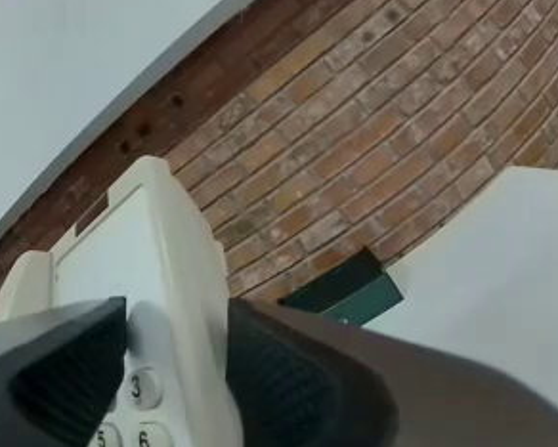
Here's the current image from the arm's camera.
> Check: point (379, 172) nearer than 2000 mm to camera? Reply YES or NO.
YES
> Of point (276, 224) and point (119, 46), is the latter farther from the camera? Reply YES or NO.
NO
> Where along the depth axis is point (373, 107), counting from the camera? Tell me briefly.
Maybe 652 mm.
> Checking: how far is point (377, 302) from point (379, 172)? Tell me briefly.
Straight line: 281 mm.
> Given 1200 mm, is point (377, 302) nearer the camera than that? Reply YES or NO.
YES
